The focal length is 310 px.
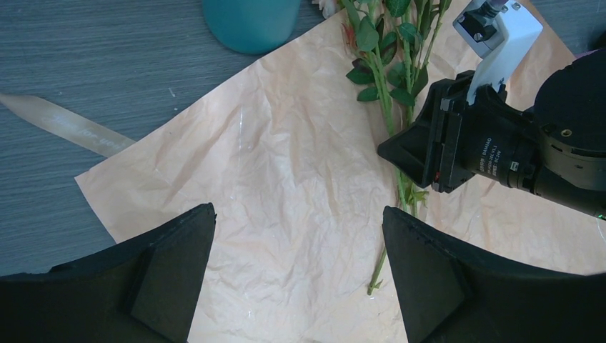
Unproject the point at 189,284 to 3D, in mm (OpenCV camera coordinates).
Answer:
(-43, 42, 117)

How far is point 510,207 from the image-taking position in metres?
0.398

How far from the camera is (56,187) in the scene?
0.292 meters

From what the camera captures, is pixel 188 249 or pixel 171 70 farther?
pixel 171 70

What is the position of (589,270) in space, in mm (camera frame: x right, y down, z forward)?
(379, 129, 404)

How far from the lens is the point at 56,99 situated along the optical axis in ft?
0.969

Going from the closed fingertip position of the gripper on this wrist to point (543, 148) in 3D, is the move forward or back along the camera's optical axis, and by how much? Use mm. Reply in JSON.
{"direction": "forward", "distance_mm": 26}

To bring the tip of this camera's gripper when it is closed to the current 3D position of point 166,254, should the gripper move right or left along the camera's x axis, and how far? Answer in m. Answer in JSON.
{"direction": "left", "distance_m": 0.040}

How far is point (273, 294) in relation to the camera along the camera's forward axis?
1.076ft

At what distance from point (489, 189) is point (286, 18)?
1.062 ft

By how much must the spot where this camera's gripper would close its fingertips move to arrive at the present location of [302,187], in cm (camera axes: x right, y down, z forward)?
(0.3, -0.2, 18.6)

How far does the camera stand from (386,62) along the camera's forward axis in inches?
14.15

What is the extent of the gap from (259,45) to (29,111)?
22.5 centimetres

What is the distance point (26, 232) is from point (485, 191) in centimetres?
50.6

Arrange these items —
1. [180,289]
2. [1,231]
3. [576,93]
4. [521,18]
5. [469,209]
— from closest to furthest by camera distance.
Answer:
1. [180,289]
2. [576,93]
3. [521,18]
4. [1,231]
5. [469,209]

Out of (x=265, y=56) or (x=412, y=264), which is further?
(x=265, y=56)

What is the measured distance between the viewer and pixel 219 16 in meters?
0.286

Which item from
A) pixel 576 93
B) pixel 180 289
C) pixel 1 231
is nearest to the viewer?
pixel 180 289

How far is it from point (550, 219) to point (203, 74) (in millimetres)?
473

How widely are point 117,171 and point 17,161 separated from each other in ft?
0.286

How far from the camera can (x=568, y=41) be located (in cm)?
44.4

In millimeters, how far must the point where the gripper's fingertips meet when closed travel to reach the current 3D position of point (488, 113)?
184

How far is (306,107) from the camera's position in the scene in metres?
0.344

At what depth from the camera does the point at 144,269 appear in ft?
0.273

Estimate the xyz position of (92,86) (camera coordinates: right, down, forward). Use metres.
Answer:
(-0.209, -0.086, 0.303)

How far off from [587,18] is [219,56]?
53.6cm

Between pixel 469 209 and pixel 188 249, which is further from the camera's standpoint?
pixel 469 209
